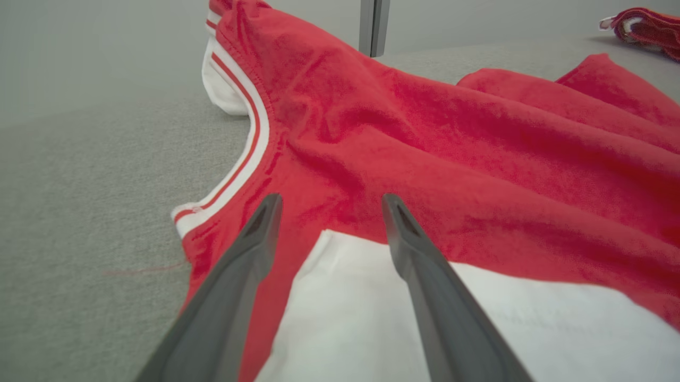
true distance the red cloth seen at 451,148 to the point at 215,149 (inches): 6
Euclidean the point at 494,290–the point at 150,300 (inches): 6
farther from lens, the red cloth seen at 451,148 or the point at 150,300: red cloth seen at 451,148
